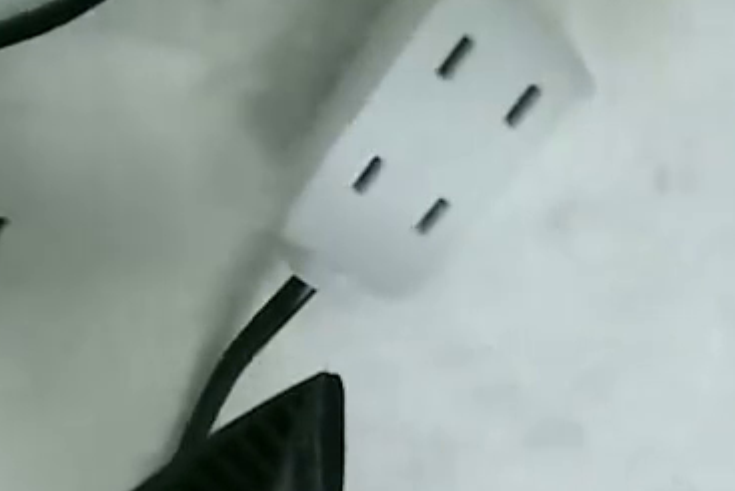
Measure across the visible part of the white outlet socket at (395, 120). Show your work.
Actual size ≈ 3.2 cm
Opposite edges: (342, 74), (489, 202)
Size in the image = √((489 - 342)² + (202 - 74)²) = 195 px
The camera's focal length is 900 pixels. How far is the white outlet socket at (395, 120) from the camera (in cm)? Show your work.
Distance from the camera = focal length × actual size / size in the image = 900 × 3.2 / 195 = 14.8 cm
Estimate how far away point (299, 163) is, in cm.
15.3
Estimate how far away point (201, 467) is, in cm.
11.1
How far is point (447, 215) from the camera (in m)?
0.15
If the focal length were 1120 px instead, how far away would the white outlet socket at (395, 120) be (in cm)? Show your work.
Distance from the camera = focal length × actual size / size in the image = 1120 × 3.2 / 195 = 18.4 cm
